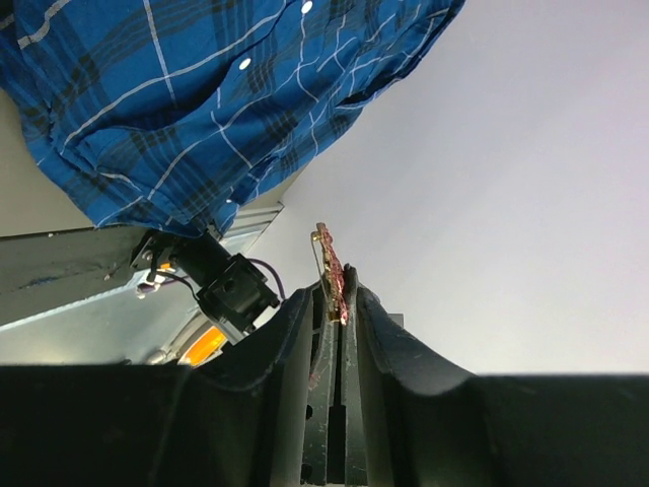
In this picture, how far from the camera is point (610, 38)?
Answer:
about 25.1 in
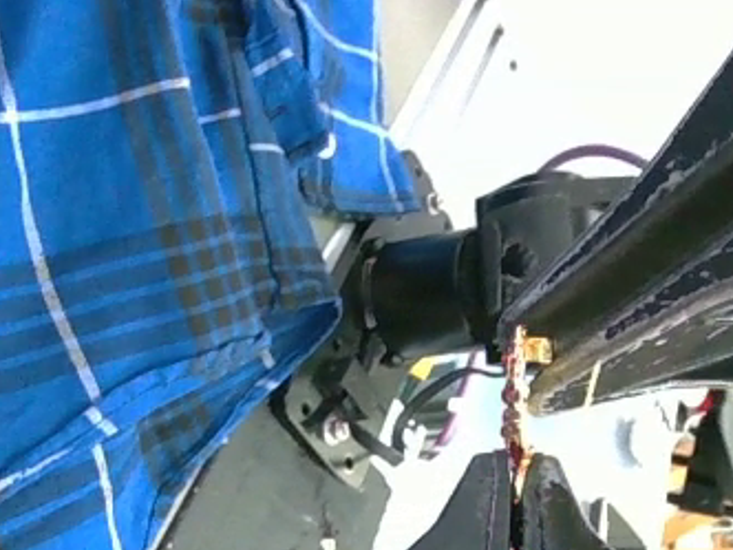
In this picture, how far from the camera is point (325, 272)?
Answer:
about 14.6 in
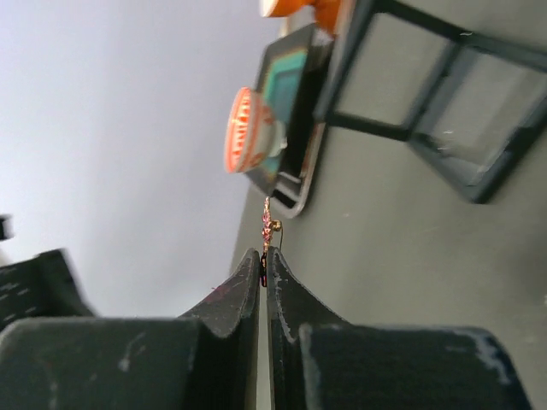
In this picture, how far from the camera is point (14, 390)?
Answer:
about 1.2 in
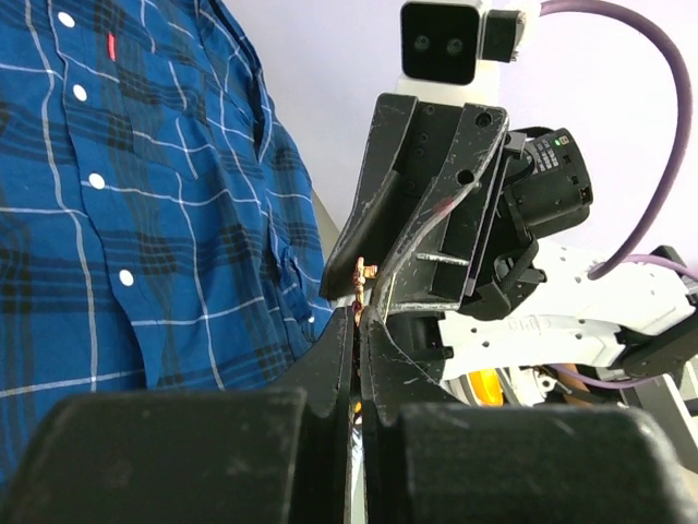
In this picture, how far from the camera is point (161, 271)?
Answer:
about 14.0 in
